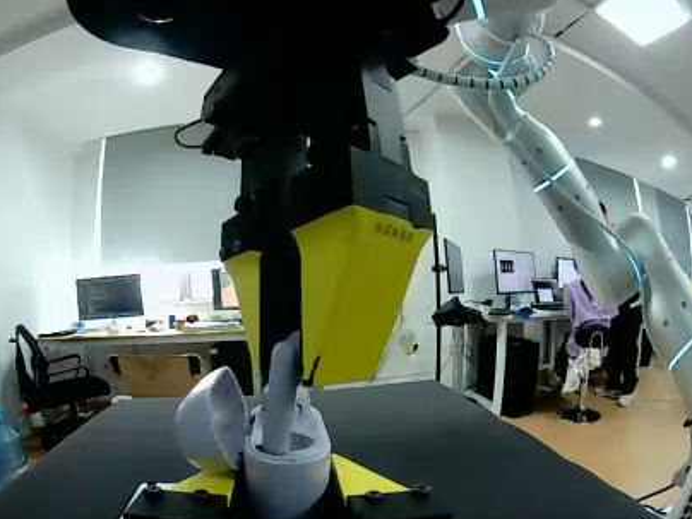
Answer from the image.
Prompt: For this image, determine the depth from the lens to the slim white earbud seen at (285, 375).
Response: 0.080 metres

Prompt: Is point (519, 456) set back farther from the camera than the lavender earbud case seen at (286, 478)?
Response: yes

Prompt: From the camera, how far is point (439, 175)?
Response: 3.116 metres

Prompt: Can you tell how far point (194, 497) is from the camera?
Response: 0.067 metres

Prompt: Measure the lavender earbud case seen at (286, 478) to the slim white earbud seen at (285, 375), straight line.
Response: 0.027 metres

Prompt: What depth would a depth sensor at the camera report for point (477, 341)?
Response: 2.652 metres

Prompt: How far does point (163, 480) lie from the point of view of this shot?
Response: 0.302 metres

